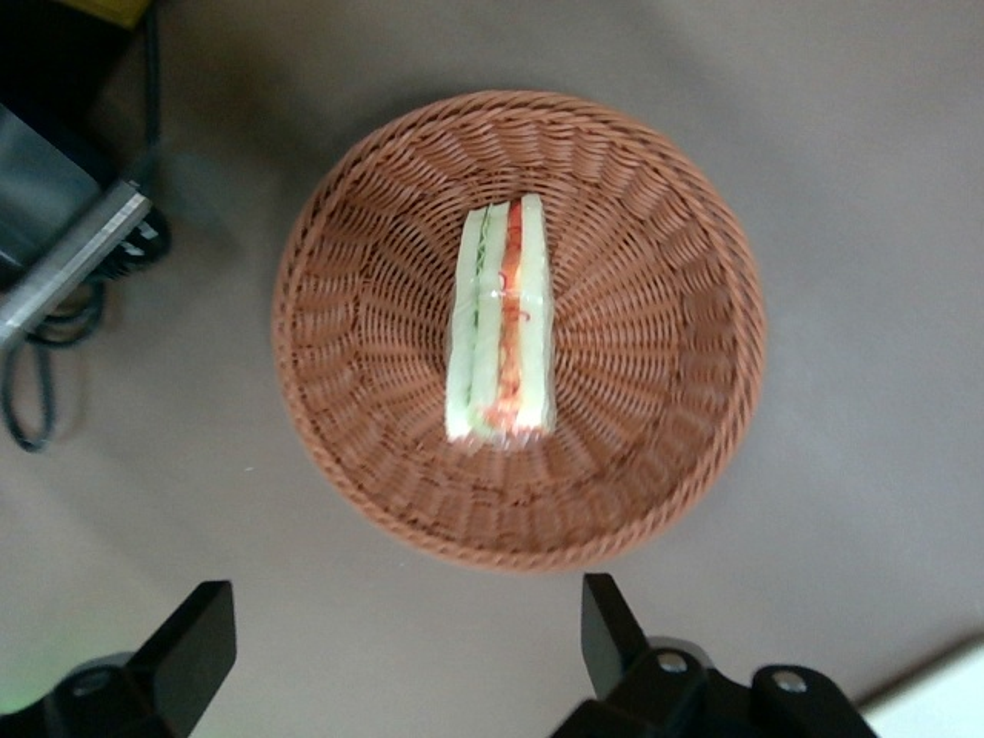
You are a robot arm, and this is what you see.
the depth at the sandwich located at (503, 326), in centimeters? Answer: 30.5 cm
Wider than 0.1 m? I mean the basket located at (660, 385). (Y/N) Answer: Y
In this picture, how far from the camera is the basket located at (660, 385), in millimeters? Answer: 388 mm
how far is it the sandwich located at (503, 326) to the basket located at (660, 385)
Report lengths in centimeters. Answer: 13.6 cm
